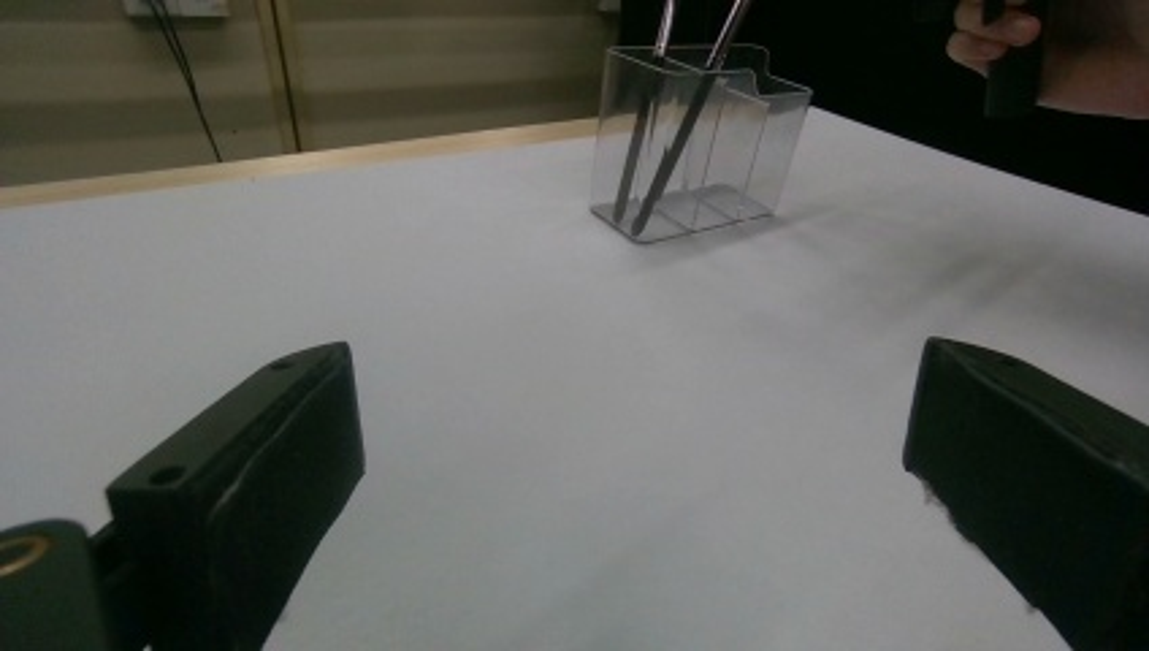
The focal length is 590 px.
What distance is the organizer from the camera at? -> 33.6 cm
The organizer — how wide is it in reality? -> 13.1 cm
